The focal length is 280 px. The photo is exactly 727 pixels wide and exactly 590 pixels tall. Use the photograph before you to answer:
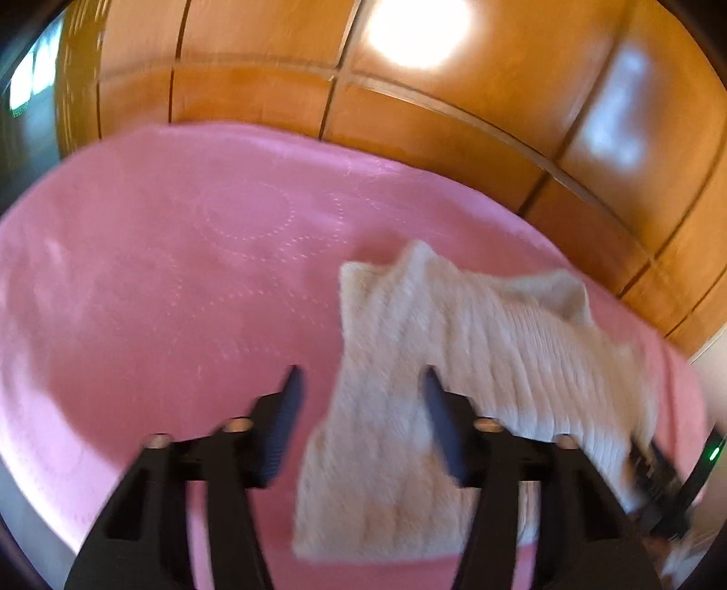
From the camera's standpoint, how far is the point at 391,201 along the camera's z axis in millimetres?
330

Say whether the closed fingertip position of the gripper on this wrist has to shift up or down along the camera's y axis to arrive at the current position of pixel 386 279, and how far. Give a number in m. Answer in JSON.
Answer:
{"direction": "up", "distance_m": 0.050}

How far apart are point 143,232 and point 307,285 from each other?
0.545 ft

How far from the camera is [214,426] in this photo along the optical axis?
0.127 m

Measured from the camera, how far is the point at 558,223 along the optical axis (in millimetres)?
428

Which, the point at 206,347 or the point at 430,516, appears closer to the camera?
the point at 430,516

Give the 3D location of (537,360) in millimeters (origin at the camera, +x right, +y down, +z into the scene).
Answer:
(142, 48, 190)

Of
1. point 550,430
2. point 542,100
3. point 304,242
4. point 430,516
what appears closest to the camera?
point 430,516

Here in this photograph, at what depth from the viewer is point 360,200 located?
0.312m

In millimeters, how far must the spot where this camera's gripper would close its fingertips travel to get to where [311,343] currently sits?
59

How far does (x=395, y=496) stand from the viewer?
113 millimetres

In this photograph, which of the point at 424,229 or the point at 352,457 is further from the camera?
the point at 424,229

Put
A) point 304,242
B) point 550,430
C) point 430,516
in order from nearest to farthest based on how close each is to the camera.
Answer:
point 430,516
point 550,430
point 304,242

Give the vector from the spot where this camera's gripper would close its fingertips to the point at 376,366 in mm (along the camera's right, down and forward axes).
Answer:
(9, 3, 27)

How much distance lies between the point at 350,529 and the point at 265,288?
0.166 m

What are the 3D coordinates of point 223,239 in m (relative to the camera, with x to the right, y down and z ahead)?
(-0.118, -0.051, 0.215)

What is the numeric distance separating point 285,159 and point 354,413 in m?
0.333

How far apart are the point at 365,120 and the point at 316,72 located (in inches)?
4.92

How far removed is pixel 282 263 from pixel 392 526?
196 mm

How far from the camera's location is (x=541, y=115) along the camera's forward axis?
0.307m

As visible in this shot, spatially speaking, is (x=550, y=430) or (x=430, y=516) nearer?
(x=430, y=516)

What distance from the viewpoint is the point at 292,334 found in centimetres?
18.0

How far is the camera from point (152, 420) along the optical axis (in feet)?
0.373

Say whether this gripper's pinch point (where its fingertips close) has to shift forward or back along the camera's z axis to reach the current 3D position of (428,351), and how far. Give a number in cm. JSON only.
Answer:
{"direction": "forward", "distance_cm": 4.3}

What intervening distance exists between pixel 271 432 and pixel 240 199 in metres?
0.250

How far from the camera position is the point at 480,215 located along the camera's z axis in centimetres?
38.2

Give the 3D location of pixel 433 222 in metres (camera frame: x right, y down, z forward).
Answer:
(0.088, -0.096, 0.328)
